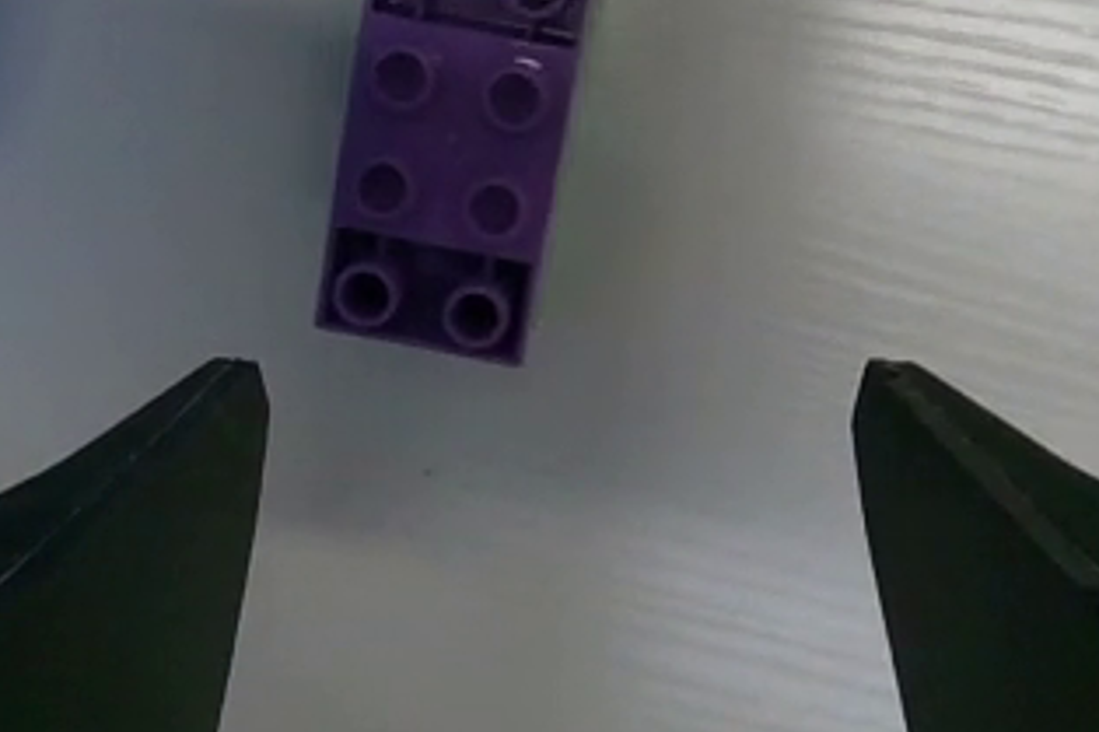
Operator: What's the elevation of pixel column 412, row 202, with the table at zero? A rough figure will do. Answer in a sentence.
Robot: Its height is 0.03m.
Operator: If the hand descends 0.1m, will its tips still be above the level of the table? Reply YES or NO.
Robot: NO
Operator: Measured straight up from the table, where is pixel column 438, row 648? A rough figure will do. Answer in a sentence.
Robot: It's 0.00m up.
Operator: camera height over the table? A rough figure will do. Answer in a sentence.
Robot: The camera is at 0.22m.
